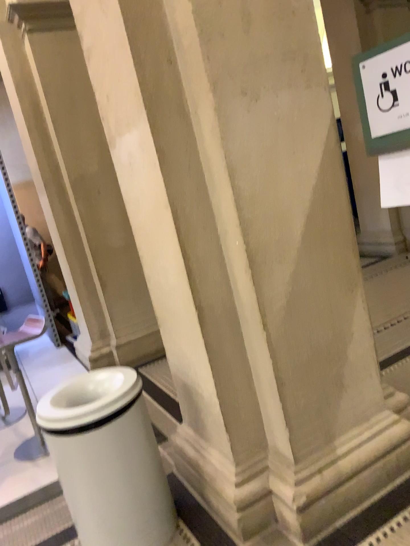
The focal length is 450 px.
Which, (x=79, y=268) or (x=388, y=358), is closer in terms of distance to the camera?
(x=388, y=358)

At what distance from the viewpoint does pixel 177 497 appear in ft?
7.40

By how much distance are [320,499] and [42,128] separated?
3.59 m

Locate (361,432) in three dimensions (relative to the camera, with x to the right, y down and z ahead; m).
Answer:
(0.69, 0.72, 2.01)

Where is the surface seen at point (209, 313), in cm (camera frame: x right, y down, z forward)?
(1, 17, 186)

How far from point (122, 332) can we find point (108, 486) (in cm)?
243

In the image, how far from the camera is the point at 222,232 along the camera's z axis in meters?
1.82

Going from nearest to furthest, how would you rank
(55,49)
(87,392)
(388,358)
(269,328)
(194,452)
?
(269,328) → (87,392) → (194,452) → (388,358) → (55,49)

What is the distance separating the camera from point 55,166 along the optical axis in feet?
13.3

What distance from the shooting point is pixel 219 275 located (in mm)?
1873

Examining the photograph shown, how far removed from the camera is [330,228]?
6.23 ft

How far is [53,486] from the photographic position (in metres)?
2.59

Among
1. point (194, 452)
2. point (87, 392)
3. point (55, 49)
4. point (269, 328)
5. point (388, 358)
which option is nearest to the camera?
point (269, 328)

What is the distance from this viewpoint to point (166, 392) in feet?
11.1

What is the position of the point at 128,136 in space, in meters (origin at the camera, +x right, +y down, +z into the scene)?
(-0.32, -0.56, 1.89)

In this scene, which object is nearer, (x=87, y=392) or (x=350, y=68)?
(x=350, y=68)

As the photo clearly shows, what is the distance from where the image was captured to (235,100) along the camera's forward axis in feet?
5.45

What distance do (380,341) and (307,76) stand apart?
2366 mm

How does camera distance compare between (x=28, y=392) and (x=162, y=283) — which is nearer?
(x=162, y=283)

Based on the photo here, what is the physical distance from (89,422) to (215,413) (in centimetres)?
52

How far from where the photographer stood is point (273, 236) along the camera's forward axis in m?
1.77

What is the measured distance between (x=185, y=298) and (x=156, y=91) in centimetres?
81

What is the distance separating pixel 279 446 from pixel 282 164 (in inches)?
45.2
